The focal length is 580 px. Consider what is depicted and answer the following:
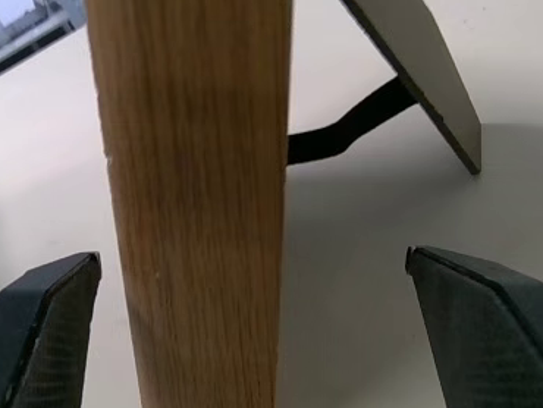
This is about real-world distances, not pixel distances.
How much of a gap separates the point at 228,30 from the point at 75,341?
49mm

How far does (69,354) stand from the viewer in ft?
0.256

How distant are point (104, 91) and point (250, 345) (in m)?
0.050

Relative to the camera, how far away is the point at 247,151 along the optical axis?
86mm

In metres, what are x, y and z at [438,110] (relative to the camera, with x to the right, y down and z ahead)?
(0.038, -0.022, 0.140)

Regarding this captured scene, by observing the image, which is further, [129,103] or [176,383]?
[176,383]

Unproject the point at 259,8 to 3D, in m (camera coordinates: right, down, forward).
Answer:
(-0.002, -0.029, 0.085)

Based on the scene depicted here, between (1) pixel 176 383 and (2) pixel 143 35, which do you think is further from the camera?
(1) pixel 176 383

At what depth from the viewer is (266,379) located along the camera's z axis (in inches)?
4.19

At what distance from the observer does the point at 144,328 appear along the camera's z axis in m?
0.101

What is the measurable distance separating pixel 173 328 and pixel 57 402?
1.21 inches

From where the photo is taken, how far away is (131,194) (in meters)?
0.088

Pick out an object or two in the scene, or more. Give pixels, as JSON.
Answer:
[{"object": "fold-out stand", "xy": [382, 5]}]

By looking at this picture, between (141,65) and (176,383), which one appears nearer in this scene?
(141,65)

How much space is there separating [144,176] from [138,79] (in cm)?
1.5

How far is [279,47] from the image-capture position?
7.9cm

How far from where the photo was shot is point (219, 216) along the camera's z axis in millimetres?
90

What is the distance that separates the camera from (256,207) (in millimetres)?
90
